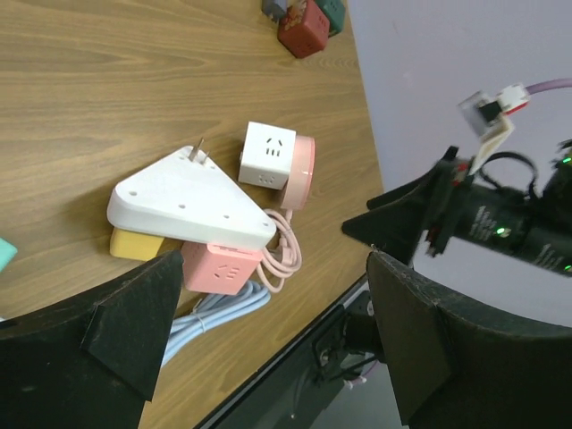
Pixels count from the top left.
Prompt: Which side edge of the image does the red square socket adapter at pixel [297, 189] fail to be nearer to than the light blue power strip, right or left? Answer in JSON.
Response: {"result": "left"}

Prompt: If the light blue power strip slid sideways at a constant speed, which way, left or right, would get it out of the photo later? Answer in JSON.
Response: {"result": "right"}

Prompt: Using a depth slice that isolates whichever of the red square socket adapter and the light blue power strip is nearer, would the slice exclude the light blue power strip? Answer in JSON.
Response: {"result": "no"}

